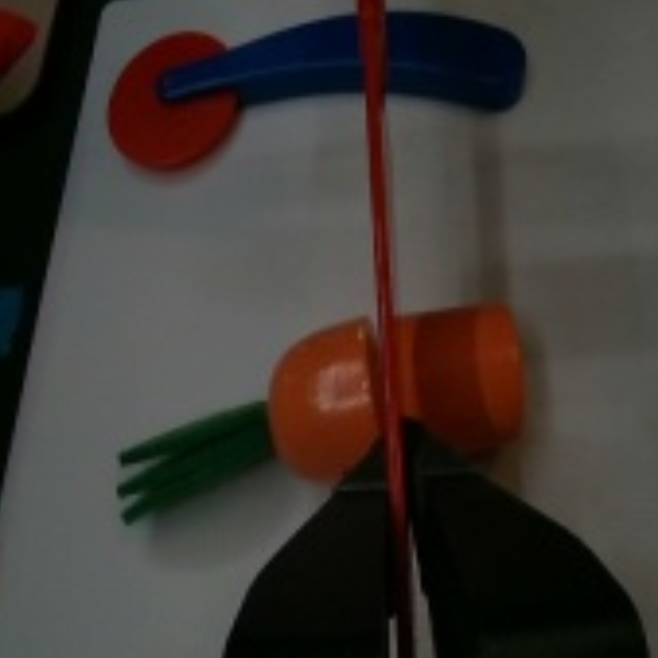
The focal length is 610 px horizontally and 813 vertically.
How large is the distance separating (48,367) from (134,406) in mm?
38

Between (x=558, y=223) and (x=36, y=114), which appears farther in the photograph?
(x=36, y=114)

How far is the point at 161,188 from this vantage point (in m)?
0.25

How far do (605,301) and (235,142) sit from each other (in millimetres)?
148

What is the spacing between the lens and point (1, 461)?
0.22 meters

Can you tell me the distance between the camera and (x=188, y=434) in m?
0.19

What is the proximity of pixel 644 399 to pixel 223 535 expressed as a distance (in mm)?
137

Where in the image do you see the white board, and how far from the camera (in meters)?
[624,344], 0.189 meters

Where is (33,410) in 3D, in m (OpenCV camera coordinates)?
(-0.106, 0.022, 0.227)

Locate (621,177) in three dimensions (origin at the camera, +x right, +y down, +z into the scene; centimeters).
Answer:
(10.3, -4.1, 21.0)

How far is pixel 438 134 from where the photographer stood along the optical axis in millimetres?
232

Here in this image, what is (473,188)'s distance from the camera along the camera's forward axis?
22.1cm

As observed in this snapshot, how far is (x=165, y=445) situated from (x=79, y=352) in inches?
2.29

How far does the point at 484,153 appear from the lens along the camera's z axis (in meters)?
0.23

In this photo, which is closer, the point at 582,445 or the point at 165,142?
the point at 582,445

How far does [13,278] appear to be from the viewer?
251 mm

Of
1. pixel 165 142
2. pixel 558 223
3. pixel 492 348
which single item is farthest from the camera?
pixel 165 142

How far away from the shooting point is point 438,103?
237mm
